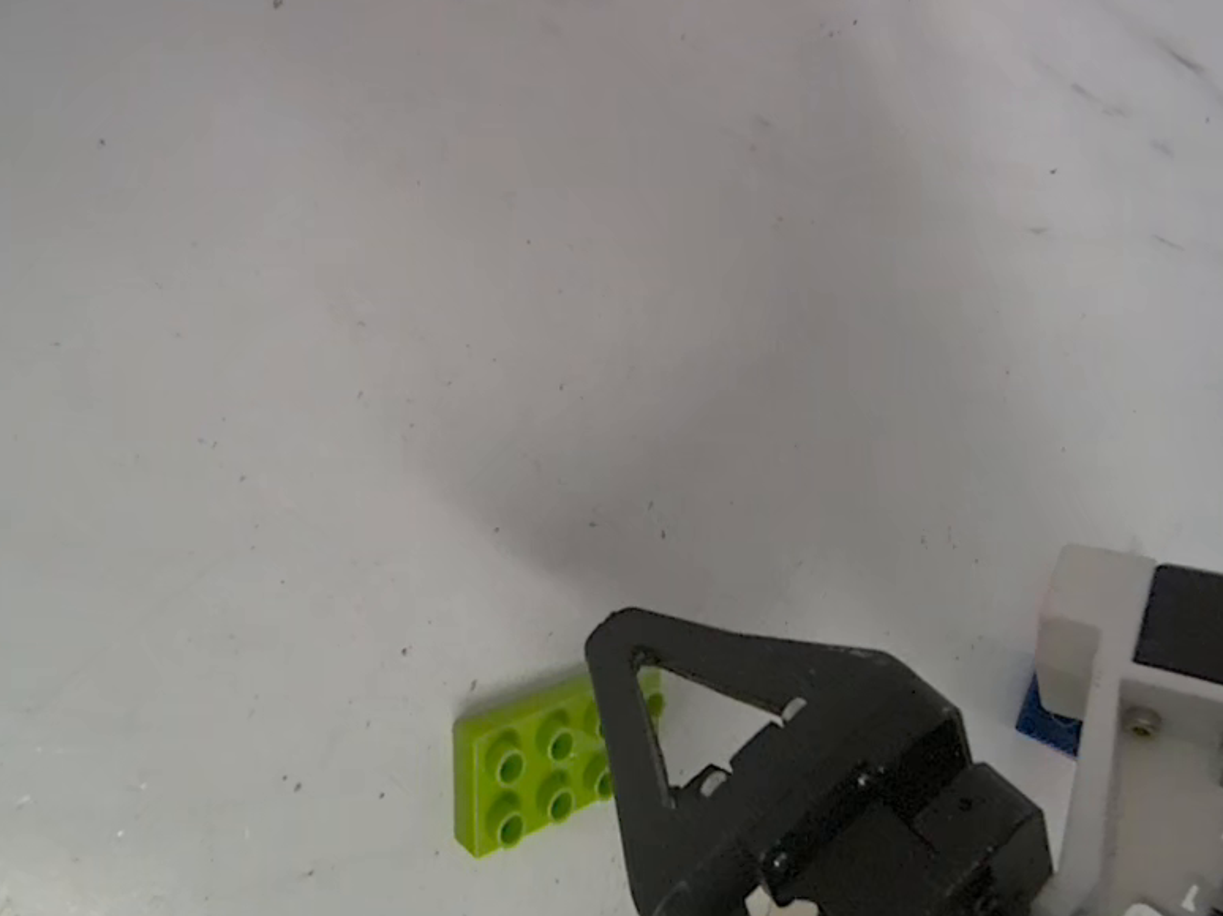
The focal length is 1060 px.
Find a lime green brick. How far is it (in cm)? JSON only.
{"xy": [534, 768], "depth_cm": 28.1}
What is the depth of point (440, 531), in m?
0.261
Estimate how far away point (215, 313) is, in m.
0.215
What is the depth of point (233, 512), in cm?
22.6
